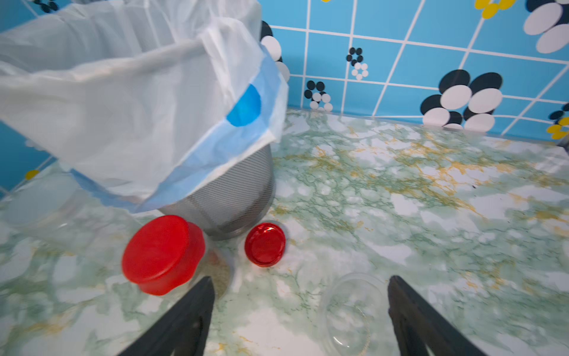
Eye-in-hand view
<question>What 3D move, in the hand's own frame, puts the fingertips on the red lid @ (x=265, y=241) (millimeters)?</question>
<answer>Measured from the fingertips in the gripper's own frame, the red lid @ (x=265, y=241) lies 51 mm left, 149 mm down and 182 mm forward.</answer>
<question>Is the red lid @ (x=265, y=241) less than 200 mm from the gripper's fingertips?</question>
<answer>No</answer>
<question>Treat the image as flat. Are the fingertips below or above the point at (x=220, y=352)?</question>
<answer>In the image, the fingertips are above the point at (x=220, y=352).</answer>
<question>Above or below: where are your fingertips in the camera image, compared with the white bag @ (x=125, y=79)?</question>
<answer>The fingertips appear below the white bag @ (x=125, y=79) in the camera image.</answer>
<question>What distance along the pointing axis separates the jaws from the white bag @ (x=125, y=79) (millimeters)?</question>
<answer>Something like 75 mm.</answer>
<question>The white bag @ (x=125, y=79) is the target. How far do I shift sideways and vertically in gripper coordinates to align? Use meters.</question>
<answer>Move the gripper 0.110 m left and 0.082 m up.</answer>
